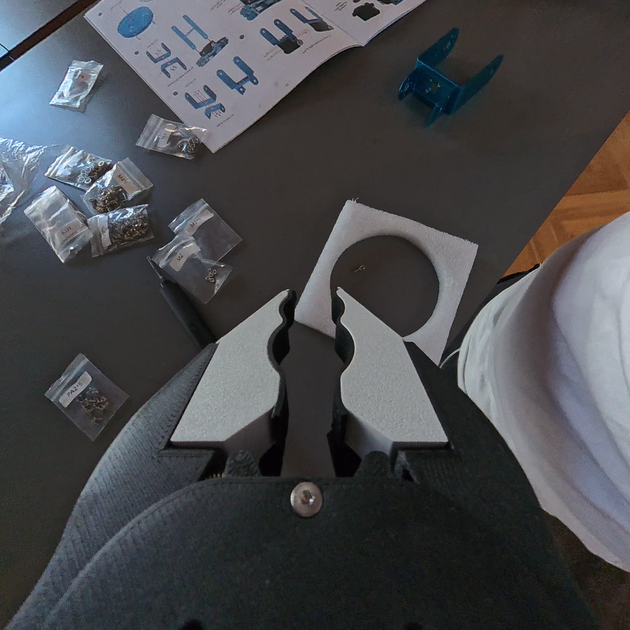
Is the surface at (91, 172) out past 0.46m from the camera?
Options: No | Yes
No
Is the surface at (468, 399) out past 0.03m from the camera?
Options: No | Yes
Yes
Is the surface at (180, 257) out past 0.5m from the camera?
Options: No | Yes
No
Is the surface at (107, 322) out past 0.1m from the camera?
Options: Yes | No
Yes
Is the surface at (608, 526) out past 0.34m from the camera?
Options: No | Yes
No
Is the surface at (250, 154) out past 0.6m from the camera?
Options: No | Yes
No
